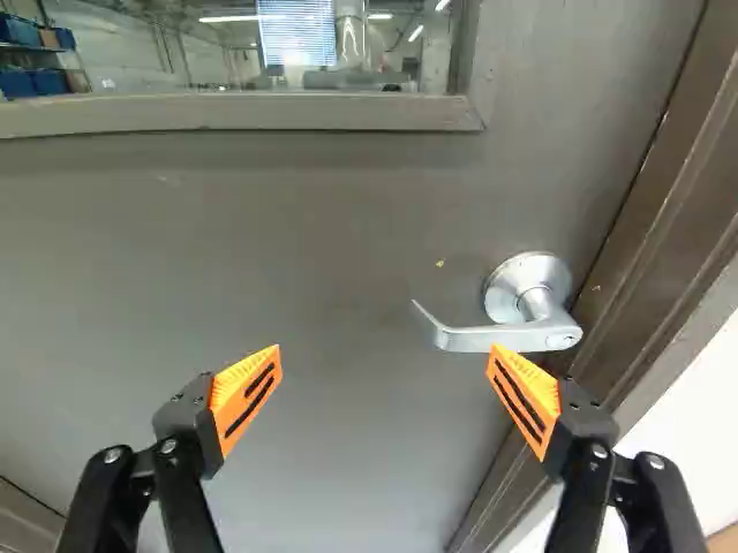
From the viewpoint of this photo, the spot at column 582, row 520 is 8.0 cm away.
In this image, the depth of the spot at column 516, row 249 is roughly 26.1 cm.
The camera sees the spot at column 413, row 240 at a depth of 25.2 cm.
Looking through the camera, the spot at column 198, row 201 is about 22.4 cm away.
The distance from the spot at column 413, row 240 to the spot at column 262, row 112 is 15.0 cm.
